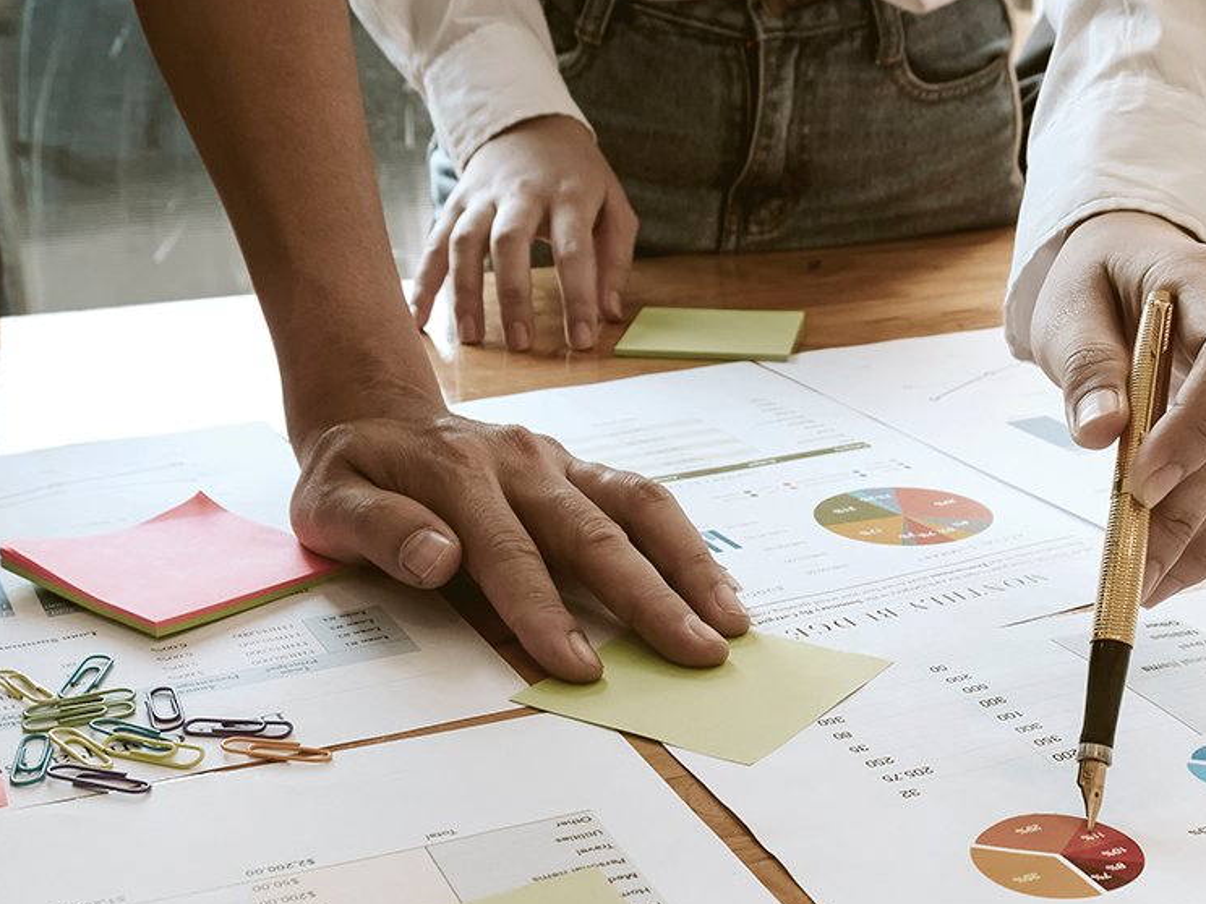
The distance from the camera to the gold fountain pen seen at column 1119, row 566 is 52.0 cm.
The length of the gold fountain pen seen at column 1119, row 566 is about 12.6 cm.
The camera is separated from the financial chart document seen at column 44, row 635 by 55.6 cm.
